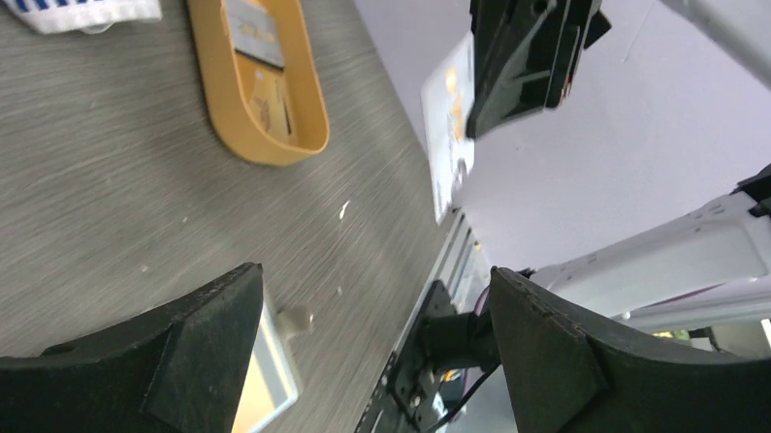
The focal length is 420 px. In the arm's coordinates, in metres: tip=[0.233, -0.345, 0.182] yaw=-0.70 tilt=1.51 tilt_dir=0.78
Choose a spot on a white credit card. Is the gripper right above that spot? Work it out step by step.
White credit card: pixel (449, 90)
Where the gripper would land: (132, 353)
Gap right in the picture ≈ 0.015 m
Gap up in the picture ≈ 0.094 m
Picture right, in the arm's axes = (cos(yaw), sin(yaw)) = (cos(-0.70), sin(-0.70)) = (0.765, -0.644)
Picture up, in the arm's axes = (-sin(yaw), cos(yaw)) = (0.644, 0.765)
Move = gap right × picture right + gap up × picture up = 0.015 × (0.765, -0.644) + 0.094 × (0.644, 0.765) = (0.072, 0.062) m
Target = tip + move = (0.233, -0.345) + (0.072, 0.062) = (0.305, -0.283) m
Length of the move = √(0.072² + 0.062²) = 0.095 m
Lined up (within 0.02 m)? 0.095 ≥ 0.02, so no
